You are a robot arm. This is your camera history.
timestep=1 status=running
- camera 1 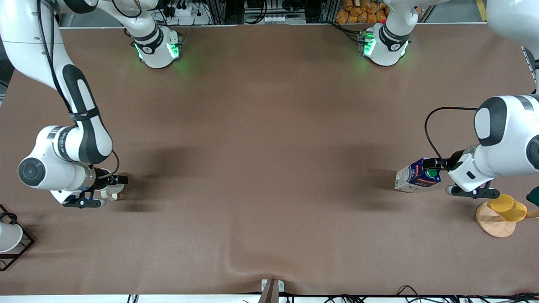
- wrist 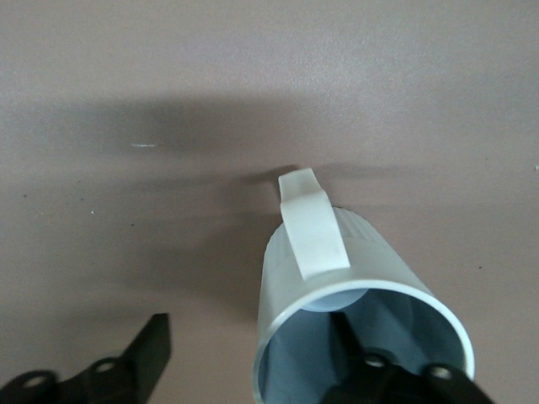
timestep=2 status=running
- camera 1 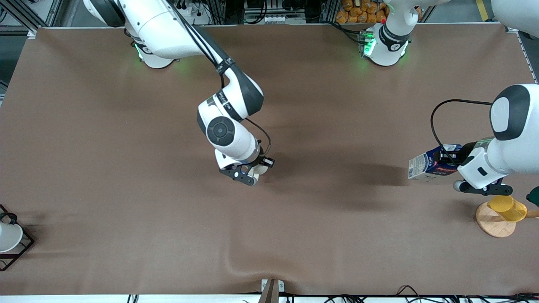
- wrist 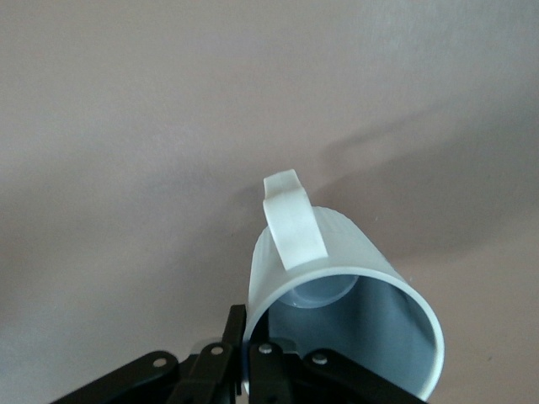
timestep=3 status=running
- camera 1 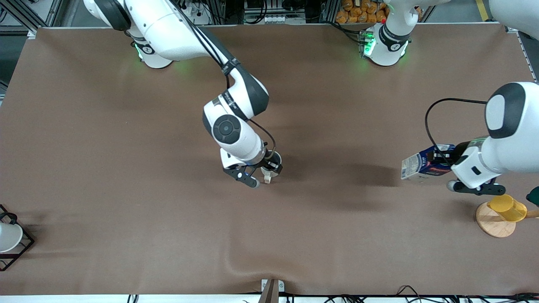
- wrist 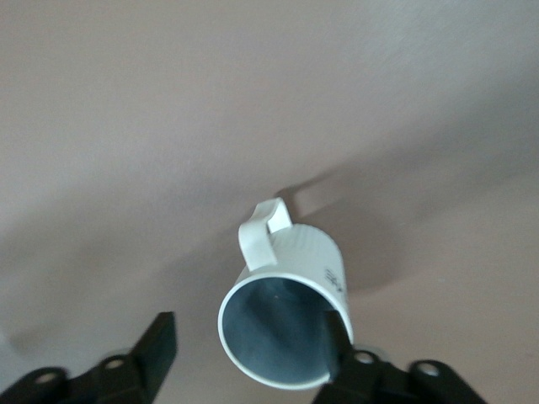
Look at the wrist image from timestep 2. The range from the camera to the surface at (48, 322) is 34.7 centimeters.
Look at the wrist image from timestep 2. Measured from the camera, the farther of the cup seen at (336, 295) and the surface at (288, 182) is the cup seen at (336, 295).
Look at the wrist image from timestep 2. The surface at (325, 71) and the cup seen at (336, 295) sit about 16.1 centimeters from each other.
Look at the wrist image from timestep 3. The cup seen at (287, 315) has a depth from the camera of 25.1 centimeters.
